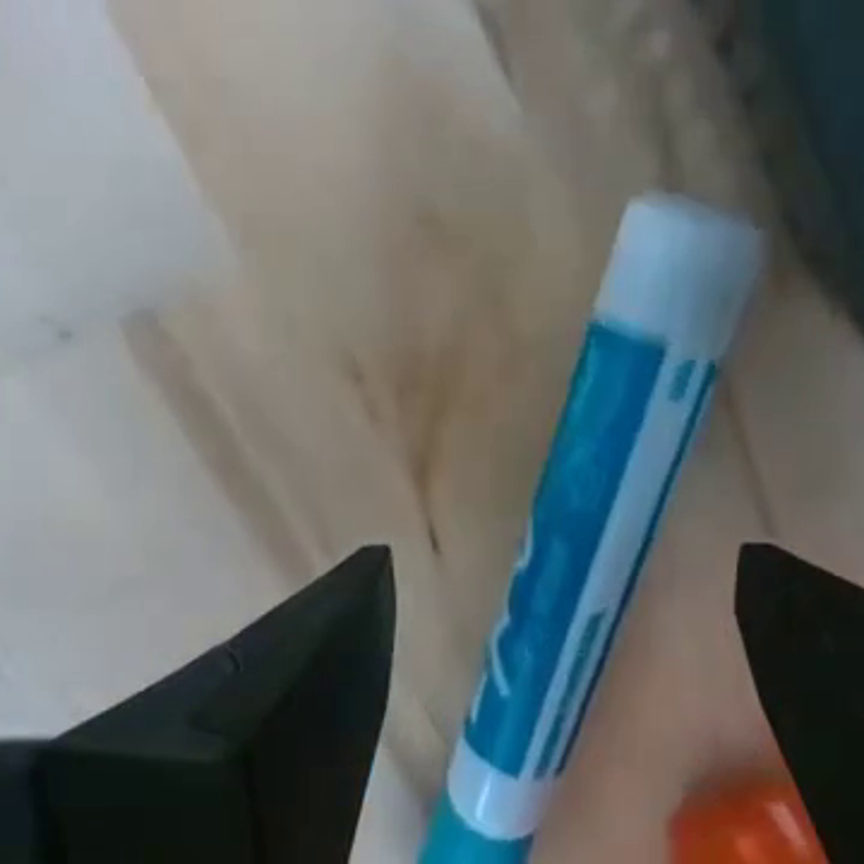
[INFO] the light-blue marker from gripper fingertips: 1.0 centimeters
